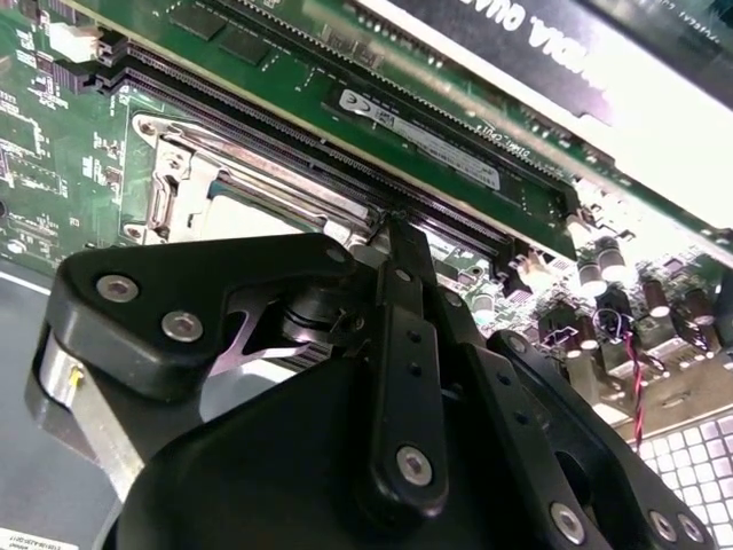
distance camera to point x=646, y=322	7 inches
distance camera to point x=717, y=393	6 inches
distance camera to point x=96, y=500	7 inches
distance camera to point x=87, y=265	3 inches
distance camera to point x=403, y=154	4 inches
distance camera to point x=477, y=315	7 inches
